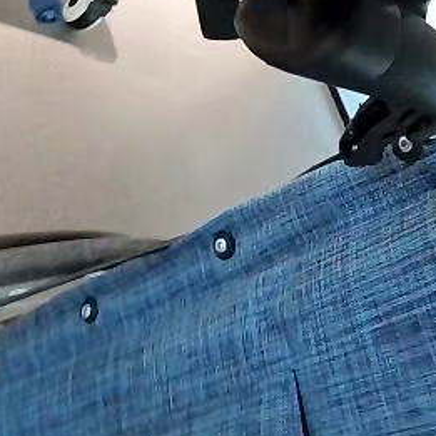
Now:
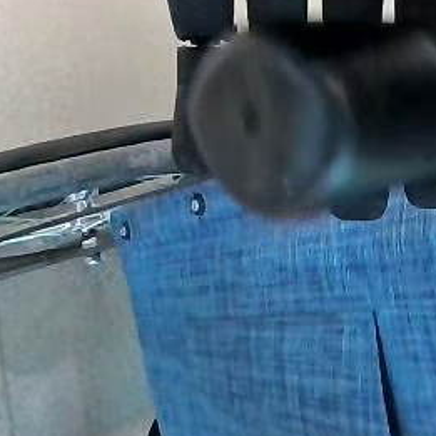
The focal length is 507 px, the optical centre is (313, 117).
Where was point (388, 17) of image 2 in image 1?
hidden
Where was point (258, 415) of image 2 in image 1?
out of view
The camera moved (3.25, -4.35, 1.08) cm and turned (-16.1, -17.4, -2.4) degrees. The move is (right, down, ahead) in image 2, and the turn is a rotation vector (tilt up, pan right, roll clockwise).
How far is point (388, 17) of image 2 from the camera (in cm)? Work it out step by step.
Same point in image 1: hidden, so can't triangulate
Estimated depth ≈ 11.6 cm
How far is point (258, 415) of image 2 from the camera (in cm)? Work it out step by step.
Same point in image 1: out of view, so can't triangulate
Estimated depth ≈ 25.9 cm
